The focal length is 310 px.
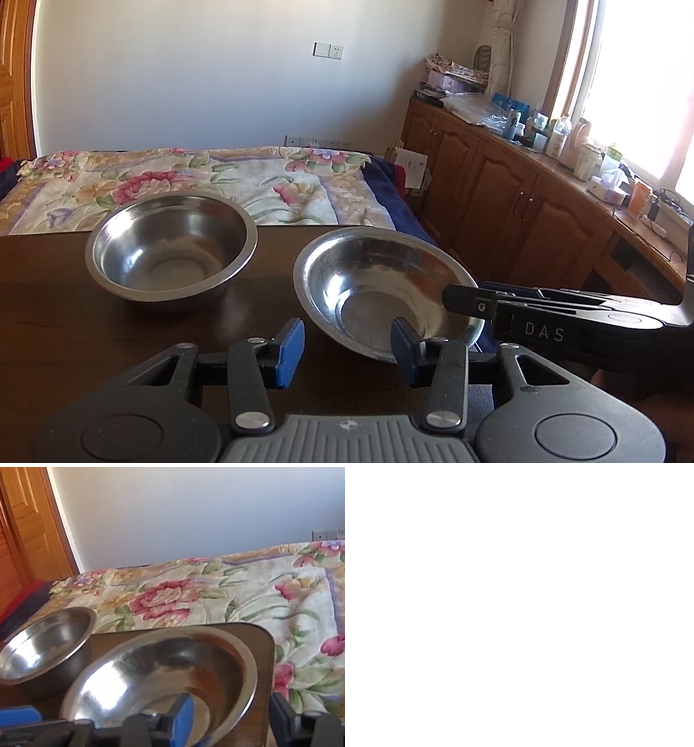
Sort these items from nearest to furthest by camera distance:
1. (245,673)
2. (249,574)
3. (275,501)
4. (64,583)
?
(245,673) < (249,574) < (64,583) < (275,501)

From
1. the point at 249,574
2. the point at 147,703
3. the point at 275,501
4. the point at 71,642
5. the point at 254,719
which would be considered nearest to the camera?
the point at 254,719

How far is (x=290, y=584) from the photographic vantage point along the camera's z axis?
36.39 inches

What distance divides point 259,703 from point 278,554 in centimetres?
105.5

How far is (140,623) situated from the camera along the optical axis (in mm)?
981

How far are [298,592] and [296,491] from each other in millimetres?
1117

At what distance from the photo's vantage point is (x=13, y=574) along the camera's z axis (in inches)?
52.30

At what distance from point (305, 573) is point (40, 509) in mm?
1967

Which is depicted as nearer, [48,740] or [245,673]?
[48,740]

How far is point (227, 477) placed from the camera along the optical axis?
180.8cm

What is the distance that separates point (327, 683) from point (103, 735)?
22.16 inches

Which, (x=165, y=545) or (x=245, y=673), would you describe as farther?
(x=165, y=545)

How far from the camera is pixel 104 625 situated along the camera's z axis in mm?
1043

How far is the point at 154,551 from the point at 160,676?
6.776 ft

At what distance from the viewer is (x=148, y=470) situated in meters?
1.960

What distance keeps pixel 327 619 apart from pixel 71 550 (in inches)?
84.76

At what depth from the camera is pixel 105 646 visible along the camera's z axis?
0.340 m

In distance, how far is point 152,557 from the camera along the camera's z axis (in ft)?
7.433

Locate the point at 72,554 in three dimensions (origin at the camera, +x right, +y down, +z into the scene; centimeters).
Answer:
(-82.4, -42.8, 243.7)

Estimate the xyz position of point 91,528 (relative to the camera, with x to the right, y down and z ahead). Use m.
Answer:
(-0.643, -0.607, 2.324)

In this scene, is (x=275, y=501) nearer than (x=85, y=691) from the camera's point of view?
No

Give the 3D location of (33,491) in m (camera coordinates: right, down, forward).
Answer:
(-1.070, -0.860, 2.067)

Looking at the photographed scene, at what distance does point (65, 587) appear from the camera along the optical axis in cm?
144.0
